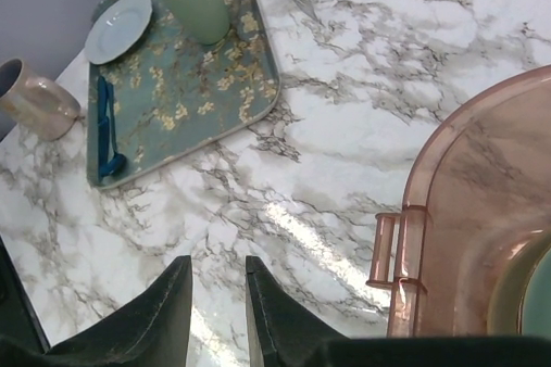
Lateral offset direction of the mint green plate at (x=550, y=302) relative to the TCP: left or right? Right.
would 7 centimeters of forward travel leave the gripper short of the mint green plate at (x=550, y=302) no
